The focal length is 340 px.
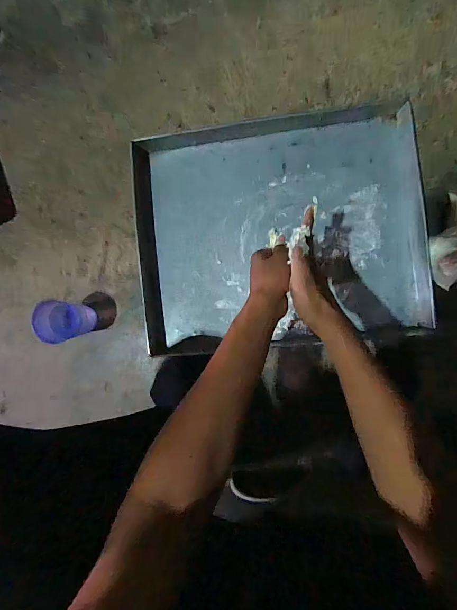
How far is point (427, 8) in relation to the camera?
63.9 cm

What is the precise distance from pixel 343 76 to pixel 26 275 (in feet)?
2.463

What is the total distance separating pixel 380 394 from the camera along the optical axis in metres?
0.358

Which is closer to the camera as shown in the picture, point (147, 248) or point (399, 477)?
point (399, 477)

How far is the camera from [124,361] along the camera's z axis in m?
0.692

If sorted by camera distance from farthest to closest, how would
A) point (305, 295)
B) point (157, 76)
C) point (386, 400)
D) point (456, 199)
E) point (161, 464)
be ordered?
point (157, 76), point (456, 199), point (305, 295), point (386, 400), point (161, 464)

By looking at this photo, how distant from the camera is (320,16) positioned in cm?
66.4

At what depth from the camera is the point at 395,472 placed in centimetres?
33.5

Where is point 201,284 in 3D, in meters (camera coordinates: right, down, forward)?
(-0.053, -0.041, 0.669)

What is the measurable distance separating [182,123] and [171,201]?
0.514 feet

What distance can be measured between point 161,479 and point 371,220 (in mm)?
571

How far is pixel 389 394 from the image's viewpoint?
1.158 feet

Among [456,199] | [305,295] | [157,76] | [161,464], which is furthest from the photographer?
[157,76]

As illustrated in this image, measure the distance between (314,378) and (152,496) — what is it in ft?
1.395

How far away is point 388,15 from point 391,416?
74.3cm

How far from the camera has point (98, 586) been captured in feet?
0.813

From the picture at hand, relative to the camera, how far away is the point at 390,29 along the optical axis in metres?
0.647

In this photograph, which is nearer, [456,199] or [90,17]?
[456,199]

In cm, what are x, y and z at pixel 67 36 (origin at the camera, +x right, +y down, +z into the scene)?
(-33.0, -55.0, 69.4)

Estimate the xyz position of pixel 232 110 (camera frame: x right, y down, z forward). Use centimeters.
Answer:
(0.8, -38.5, 67.1)

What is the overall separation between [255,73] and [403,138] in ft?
1.031

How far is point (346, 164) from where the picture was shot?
64.6cm
